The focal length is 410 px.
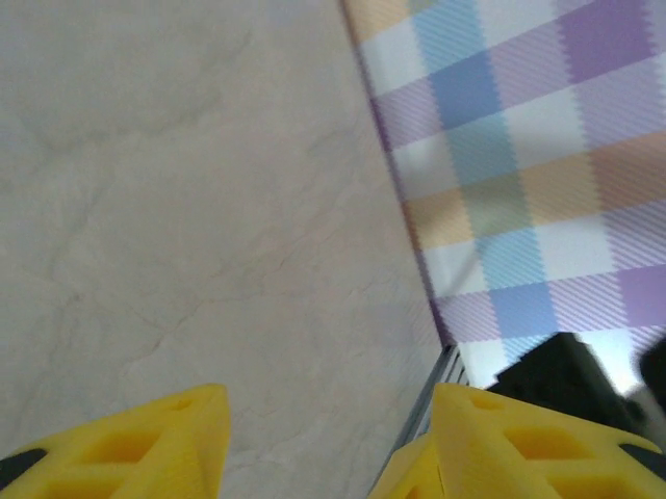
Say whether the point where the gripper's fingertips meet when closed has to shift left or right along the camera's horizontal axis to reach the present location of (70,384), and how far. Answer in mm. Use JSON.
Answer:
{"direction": "left", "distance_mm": 129}

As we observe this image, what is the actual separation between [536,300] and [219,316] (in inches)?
21.04

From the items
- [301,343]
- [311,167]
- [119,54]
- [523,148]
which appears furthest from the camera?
[523,148]

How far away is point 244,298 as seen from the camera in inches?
12.32

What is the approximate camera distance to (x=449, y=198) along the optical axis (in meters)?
0.657

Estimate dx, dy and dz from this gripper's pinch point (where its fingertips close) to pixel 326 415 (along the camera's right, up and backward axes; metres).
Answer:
(-0.002, -0.114, -0.276)

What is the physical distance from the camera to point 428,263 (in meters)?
0.704

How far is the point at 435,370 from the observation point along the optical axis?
0.613 metres

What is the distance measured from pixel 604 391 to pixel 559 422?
0.290ft

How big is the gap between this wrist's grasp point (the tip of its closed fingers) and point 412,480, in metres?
0.050

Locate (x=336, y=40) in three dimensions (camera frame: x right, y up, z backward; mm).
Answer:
(13, 285, -548)

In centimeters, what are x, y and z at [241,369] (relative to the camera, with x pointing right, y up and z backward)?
(-6.2, -8.7, -29.7)

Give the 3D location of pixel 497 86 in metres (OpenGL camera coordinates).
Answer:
(0.245, 0.235, -0.581)

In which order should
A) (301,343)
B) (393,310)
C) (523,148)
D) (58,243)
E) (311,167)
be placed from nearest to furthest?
(58,243), (301,343), (311,167), (393,310), (523,148)

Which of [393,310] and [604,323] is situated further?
[604,323]

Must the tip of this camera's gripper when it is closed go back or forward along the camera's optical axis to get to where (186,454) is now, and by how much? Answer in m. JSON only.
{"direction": "back", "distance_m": 0.025}

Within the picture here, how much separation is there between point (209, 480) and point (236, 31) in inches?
15.11

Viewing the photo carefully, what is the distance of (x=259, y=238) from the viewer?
342mm

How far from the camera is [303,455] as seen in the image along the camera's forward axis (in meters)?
0.334

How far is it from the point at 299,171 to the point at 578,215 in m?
0.421

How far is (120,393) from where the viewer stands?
222mm

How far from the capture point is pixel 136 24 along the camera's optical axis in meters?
0.278

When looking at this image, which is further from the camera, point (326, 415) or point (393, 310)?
point (393, 310)

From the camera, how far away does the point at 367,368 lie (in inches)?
17.59

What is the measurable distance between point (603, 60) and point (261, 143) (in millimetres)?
462

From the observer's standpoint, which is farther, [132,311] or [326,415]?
[326,415]

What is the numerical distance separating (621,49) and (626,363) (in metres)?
0.436
